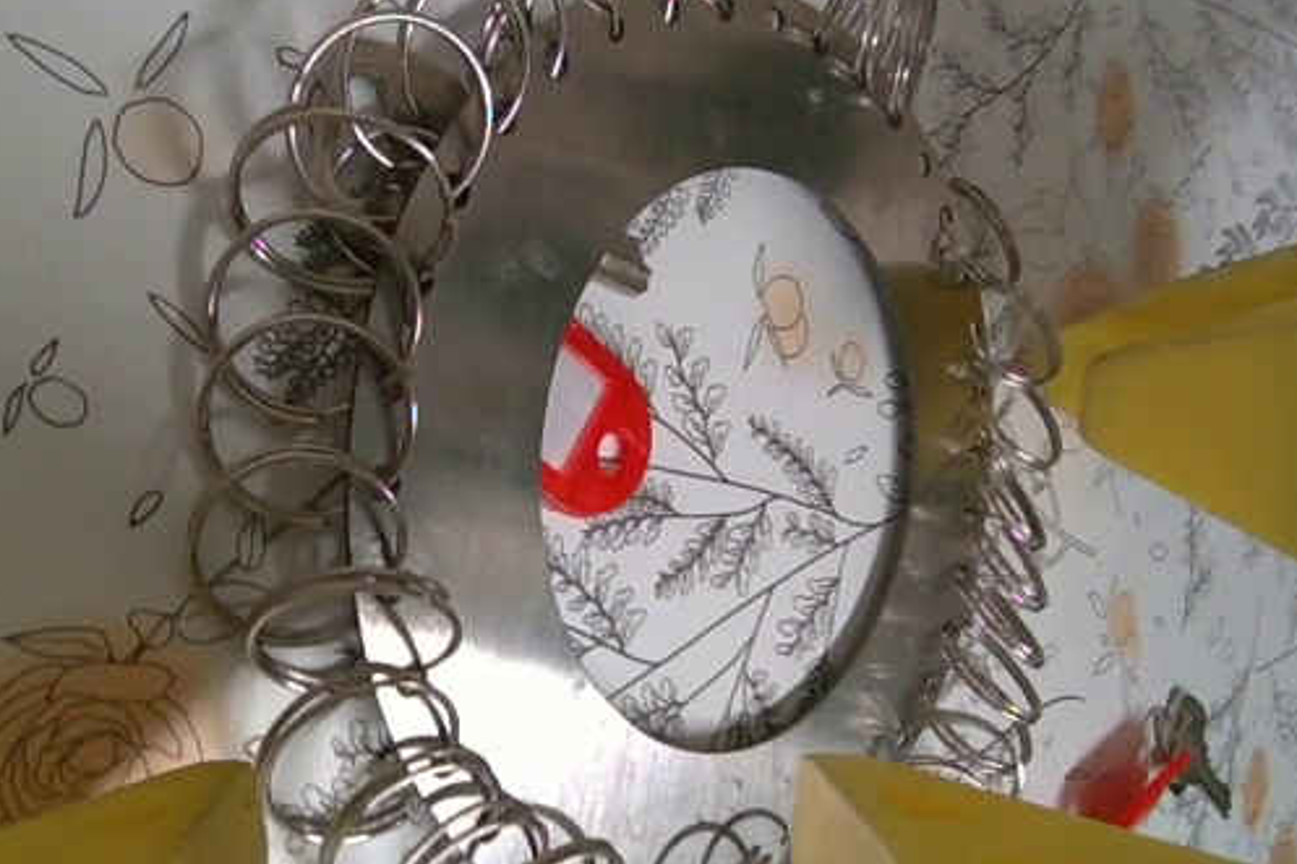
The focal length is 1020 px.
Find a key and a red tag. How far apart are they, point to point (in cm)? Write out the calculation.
Key: pixel (1183, 721), depth ~ 25.7 cm
Red tag: pixel (596, 478), depth ~ 13.8 cm
Difference across the image ~ 17.4 cm
Depth difference = 25.7 - 13.8 = 11.9 cm
Distance = sqrt(difference across the image**2 + depth difference**2) = sqrt(17.4**2 + 11.9**2) = 21.1 cm
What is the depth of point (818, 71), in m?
0.166
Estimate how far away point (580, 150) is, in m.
0.137
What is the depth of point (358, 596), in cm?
11.8
